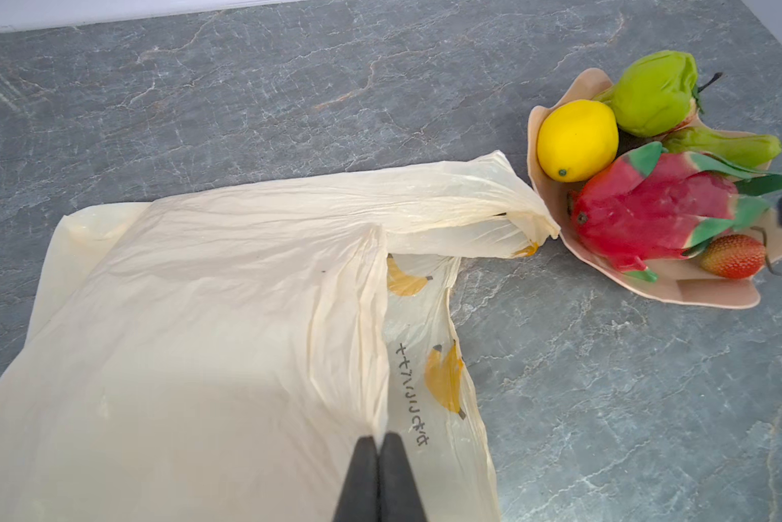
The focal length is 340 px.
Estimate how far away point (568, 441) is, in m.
0.297
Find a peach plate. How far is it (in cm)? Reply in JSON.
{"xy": [684, 285], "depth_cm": 31.6}
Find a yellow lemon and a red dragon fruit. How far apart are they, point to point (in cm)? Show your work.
Yellow lemon: at (579, 131), depth ≈ 31.2 cm
Red dragon fruit: at (660, 202), depth ≈ 27.6 cm
Offset in the image plane ≈ 8.0 cm
Depth offset = 31.2 - 27.6 = 3.6 cm
Straight-line distance = √(offset in the image plane² + depth offset²) = √(8.0² + 3.6²) = 8.8 cm
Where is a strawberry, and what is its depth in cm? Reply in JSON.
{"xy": [734, 257], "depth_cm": 29.1}
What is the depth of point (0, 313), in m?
0.318
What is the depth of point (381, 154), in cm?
40.1
